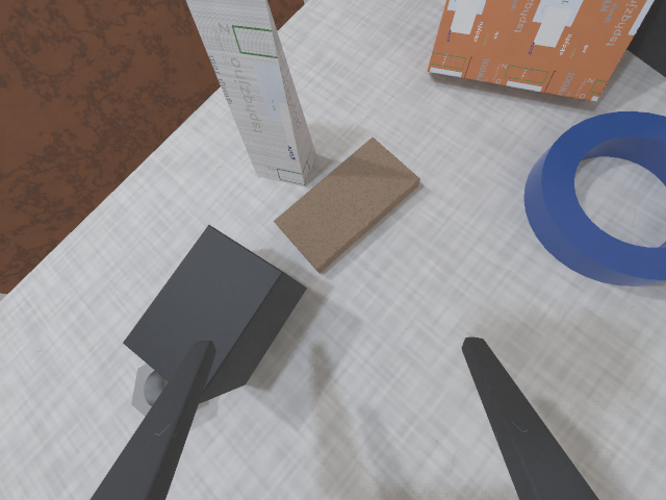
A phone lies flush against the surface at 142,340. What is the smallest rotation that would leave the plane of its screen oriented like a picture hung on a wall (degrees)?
90
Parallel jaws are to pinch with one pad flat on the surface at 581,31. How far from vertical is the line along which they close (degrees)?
47
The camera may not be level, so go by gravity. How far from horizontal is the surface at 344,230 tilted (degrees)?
0
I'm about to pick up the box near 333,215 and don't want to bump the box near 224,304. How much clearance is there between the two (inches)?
0.5
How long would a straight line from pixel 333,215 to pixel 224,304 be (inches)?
3.9
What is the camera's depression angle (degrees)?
73
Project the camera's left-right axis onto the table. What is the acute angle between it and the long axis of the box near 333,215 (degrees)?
41
